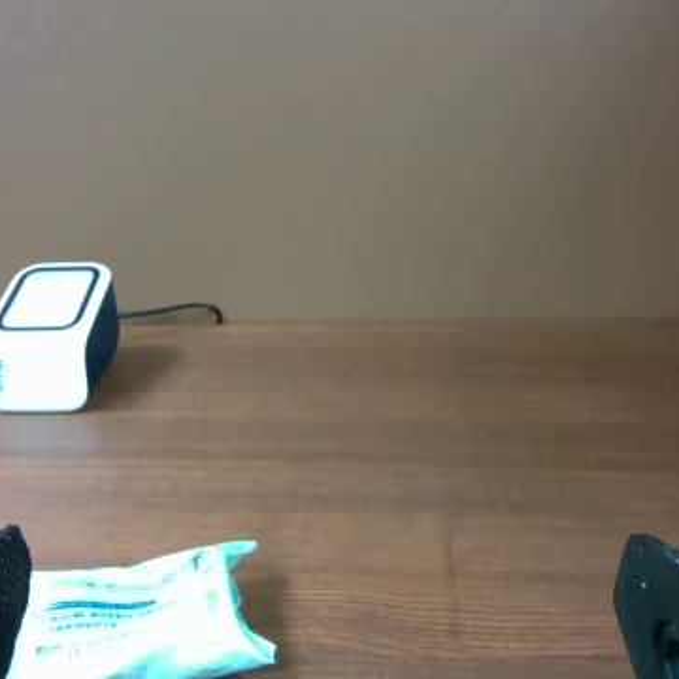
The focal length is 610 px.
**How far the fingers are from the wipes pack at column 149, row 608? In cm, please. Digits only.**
22.0

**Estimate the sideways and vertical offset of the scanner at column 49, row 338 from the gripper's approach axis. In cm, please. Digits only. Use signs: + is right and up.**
(-21.4, -12.6)

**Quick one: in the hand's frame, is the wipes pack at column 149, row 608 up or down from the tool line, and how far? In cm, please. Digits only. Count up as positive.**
-15.8

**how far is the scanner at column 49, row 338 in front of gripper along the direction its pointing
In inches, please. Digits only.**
14.0

